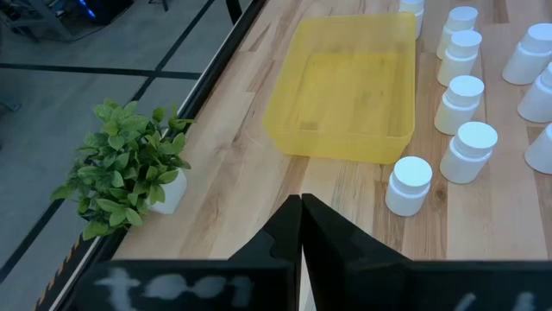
### What's the z-distance of pixel <157, 15> from the camera in m?
Maybe 2.51 m.

### Is it the case that pixel <39, 85> lies farther from the camera than pixel <335, 237>? Write 1 for yes and 0 for no.
1

### Is pixel <507, 86> or is pixel <197, 59> the farther one from the camera?
Pixel <197, 59>.

### please estimate depth for pixel <141, 64>
Answer in m.
I'd estimate 2.11 m.

### how far is it pixel <197, 59> to pixel <39, 85>
Answer in m.
Best guess: 1.40 m.

### Where along the depth axis is pixel <154, 18>, counting from the camera in m?
That's 2.50 m.

